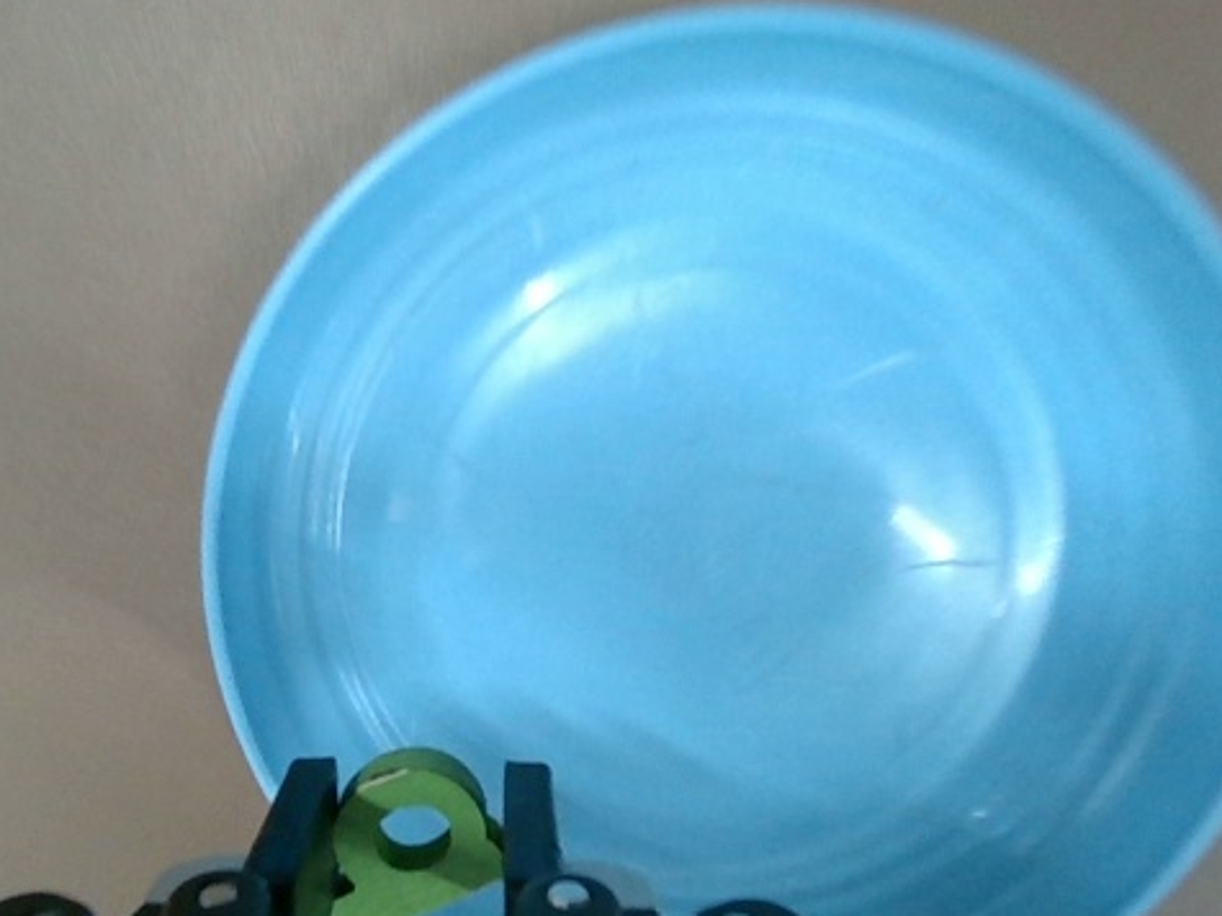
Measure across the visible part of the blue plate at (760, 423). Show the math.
Physical span ≈ 17.3 cm
Edges: (646, 874), (931, 25)
Span in pixels = √((931 - 646)² + (874 - 25)²) = 896 px
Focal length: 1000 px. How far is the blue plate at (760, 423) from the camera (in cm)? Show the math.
Depth = focal length × physical span / span in pixels = 1000 × 17.3 / 896 = 19.3 cm
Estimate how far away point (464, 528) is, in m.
0.208
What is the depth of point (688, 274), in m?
0.196
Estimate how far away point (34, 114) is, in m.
0.206
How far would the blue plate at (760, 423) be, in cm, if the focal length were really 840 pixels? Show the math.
Depth = focal length × physical span / span in pixels = 840 × 17.3 / 896 = 16.2 cm
